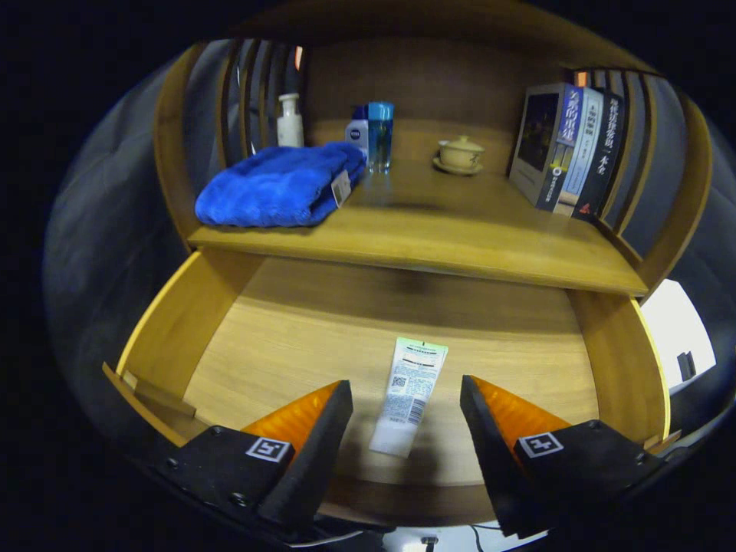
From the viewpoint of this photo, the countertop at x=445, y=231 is 9 inches away.
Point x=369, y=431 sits 8 inches from the camera.
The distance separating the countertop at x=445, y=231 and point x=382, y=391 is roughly 8 inches.
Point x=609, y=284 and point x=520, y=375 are 6 inches apart.
